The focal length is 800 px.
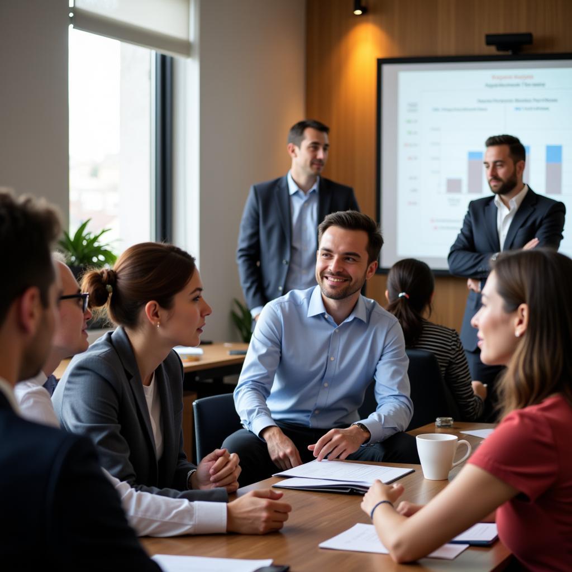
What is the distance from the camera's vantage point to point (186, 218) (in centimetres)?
561

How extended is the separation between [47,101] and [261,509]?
10.8ft

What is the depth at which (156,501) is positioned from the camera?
161cm

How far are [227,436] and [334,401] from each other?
1.50ft

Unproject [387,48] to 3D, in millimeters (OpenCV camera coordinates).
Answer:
(806, -1886, 6395)

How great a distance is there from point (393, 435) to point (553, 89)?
4.14m

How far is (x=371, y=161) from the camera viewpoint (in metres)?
6.48

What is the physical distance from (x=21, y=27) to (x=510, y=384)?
11.5 ft

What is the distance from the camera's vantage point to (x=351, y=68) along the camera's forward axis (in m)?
6.53

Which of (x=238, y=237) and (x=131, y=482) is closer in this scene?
(x=131, y=482)

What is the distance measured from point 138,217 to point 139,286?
11.2 ft

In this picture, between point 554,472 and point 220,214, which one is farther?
point 220,214

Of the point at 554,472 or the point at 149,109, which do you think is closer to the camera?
the point at 554,472

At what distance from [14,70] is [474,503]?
352 cm

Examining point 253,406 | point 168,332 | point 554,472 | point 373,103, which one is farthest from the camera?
point 373,103

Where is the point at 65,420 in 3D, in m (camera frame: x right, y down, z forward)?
(-0.52, 0.32, 1.91)

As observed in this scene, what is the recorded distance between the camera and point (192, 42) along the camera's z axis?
5484 mm

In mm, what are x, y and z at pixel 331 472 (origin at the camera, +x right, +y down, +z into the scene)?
(113, 464, 1998)

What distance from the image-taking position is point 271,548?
148 cm

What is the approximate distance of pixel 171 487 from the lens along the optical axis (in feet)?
7.16

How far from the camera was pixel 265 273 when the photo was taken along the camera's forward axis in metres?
4.93

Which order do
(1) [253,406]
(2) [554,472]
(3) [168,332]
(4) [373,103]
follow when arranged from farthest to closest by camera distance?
1. (4) [373,103]
2. (1) [253,406]
3. (3) [168,332]
4. (2) [554,472]

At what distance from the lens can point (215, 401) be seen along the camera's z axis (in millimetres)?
2592
